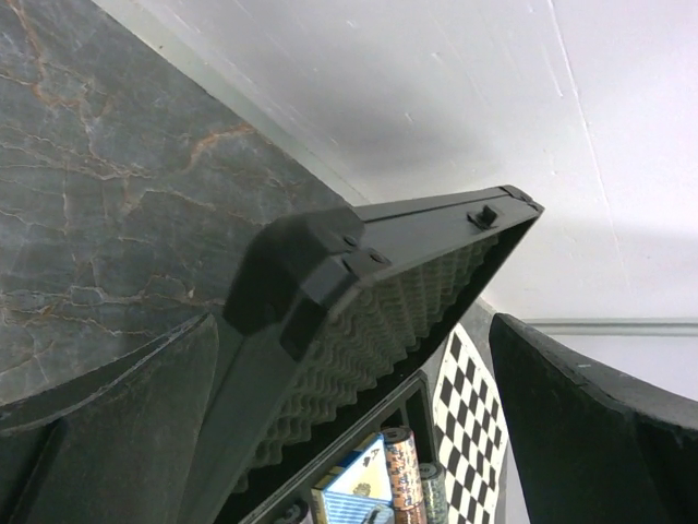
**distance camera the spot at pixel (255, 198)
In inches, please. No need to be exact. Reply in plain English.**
From the viewpoint of this photo, the spot at pixel (255, 198) is 16 inches away.

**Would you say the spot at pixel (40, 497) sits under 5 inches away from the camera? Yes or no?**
Yes

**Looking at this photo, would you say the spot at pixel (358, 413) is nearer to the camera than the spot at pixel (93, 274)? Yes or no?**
No

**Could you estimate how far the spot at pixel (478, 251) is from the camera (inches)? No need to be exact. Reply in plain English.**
The distance between the lens and the spot at pixel (478, 251) is 15 inches.

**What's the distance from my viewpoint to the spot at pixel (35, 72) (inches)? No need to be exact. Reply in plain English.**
In this image, the depth of the spot at pixel (35, 72) is roughly 10 inches.

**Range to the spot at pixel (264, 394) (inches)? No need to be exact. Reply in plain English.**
The camera's distance to the spot at pixel (264, 394) comes out to 7 inches.

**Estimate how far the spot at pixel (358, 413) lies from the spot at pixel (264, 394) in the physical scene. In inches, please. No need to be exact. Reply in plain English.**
Straight-line distance, the spot at pixel (264, 394) to the spot at pixel (358, 413): 9 inches.

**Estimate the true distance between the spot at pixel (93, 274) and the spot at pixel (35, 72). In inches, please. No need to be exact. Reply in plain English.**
As the crow flies, the spot at pixel (93, 274) to the spot at pixel (35, 72) is 5 inches.

